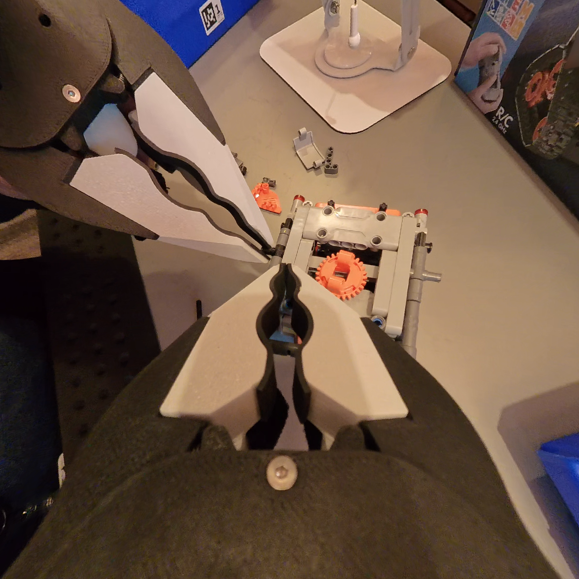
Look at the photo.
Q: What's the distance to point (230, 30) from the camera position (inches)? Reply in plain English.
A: Point (230, 30) lies at roughly 16.1 in from the camera.
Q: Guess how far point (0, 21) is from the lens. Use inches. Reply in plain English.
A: Point (0, 21) is at a depth of 3.7 in.
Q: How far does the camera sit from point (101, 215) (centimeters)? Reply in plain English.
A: From the viewpoint of this photo, point (101, 215) is 12.0 cm away.
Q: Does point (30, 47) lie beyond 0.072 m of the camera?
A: yep
